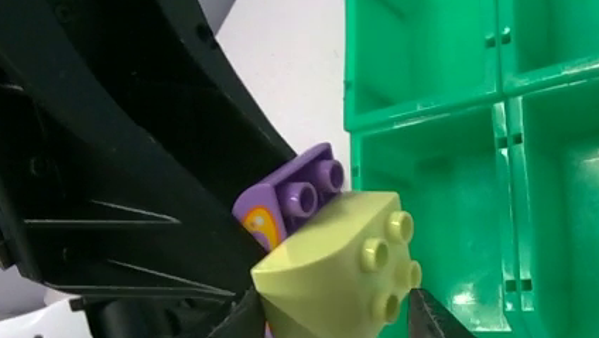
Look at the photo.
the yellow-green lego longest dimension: 0.050 m
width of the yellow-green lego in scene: 0.034 m
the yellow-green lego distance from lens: 0.137 m
